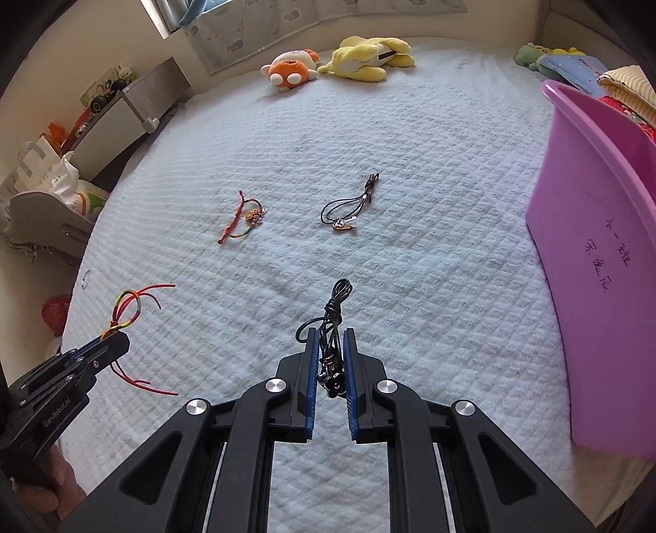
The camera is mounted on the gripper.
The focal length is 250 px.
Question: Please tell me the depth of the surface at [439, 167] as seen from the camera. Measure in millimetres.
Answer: 312

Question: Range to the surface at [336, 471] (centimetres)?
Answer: 19

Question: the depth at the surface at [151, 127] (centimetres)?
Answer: 58

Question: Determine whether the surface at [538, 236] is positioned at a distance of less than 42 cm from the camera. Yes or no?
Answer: yes

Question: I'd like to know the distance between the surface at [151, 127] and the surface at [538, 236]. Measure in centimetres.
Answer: 104

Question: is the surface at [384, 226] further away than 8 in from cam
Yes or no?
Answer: yes

